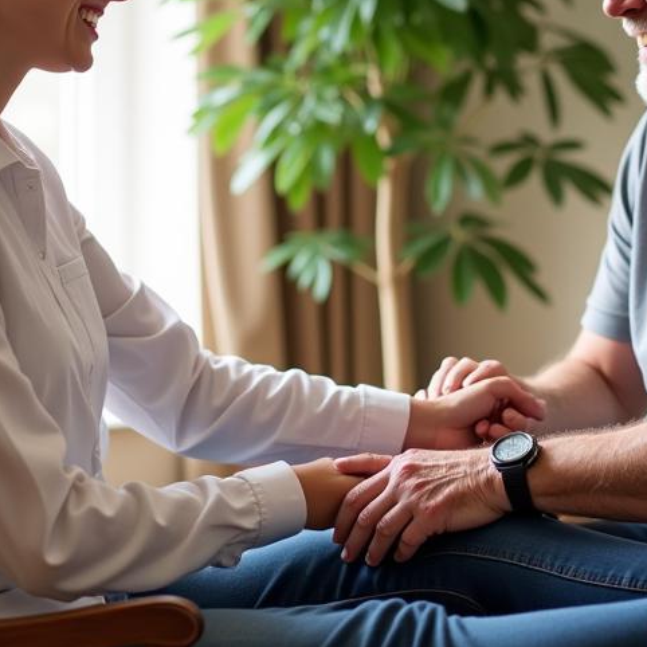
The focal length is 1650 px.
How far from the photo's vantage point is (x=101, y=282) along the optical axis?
2000mm

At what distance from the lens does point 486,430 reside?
2.13m

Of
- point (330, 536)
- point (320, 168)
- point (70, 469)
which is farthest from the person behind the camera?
point (320, 168)

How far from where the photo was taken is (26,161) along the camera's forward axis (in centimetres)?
172

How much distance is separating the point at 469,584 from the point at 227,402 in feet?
1.47

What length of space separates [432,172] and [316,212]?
49cm

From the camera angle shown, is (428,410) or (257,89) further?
(257,89)

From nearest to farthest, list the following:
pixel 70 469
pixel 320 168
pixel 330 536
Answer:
pixel 70 469
pixel 330 536
pixel 320 168

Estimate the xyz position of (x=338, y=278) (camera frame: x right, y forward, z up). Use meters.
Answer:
(0.03, 3.70, 0.10)

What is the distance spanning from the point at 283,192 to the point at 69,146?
709mm

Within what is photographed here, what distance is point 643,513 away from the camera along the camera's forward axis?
6.08 ft

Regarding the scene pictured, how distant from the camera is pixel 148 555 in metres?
1.54

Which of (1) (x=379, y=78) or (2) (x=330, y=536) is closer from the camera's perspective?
(2) (x=330, y=536)

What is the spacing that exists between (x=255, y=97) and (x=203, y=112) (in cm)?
11

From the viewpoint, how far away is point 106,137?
12.1 ft

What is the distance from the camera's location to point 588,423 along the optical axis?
232cm

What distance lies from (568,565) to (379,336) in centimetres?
208

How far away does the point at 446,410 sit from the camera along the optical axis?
2.10 metres

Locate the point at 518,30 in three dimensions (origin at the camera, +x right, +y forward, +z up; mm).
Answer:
(388, 3255, 583)

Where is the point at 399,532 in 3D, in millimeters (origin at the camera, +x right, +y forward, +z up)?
(81, 1766, -221)

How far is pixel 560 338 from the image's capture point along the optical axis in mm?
3630

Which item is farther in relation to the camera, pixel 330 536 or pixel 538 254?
pixel 538 254

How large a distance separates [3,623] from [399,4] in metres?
1.91
